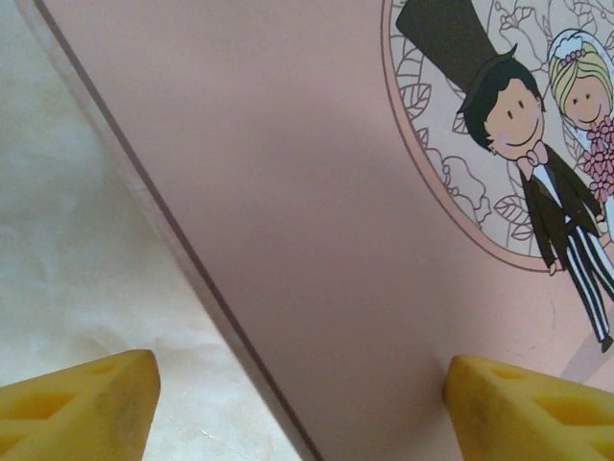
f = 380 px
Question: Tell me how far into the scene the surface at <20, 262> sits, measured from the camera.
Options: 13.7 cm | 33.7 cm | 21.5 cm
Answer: 13.7 cm

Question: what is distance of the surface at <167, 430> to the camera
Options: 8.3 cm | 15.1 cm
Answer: 15.1 cm

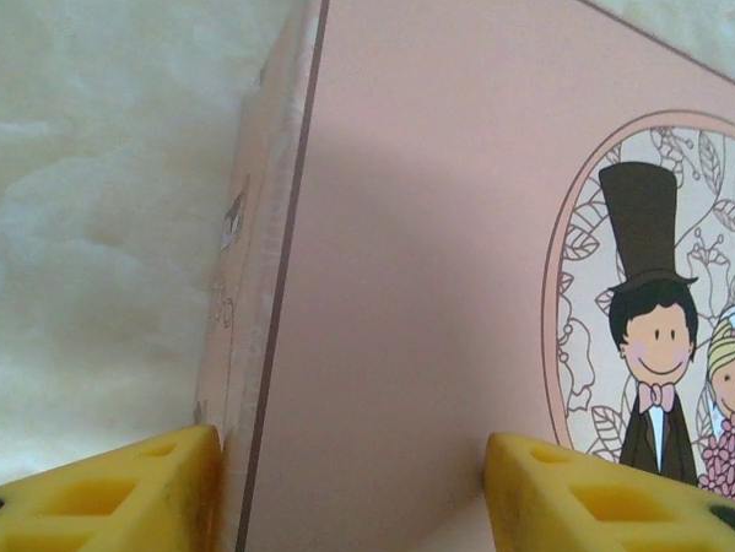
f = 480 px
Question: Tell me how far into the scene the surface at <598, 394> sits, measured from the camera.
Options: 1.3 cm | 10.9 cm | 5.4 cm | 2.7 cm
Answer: 10.9 cm

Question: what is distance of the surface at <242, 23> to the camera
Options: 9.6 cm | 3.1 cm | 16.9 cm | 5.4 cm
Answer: 16.9 cm

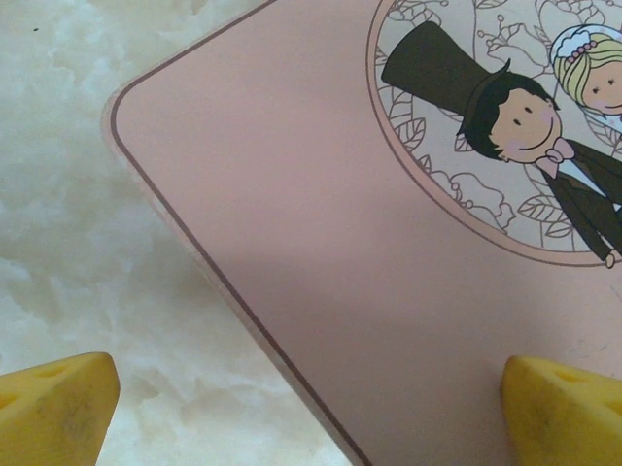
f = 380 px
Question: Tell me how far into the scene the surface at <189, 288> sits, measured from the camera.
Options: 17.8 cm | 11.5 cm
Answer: 17.8 cm

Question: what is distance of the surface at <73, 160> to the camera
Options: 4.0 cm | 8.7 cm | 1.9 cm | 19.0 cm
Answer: 19.0 cm

